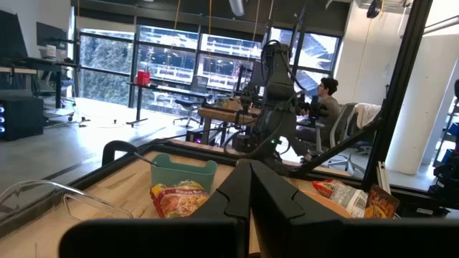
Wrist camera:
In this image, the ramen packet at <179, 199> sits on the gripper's left.
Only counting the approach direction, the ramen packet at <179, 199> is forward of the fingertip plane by 10.0 in.
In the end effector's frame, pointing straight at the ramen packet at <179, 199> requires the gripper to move down.
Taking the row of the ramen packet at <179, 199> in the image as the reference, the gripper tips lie above it.
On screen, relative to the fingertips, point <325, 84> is higher.
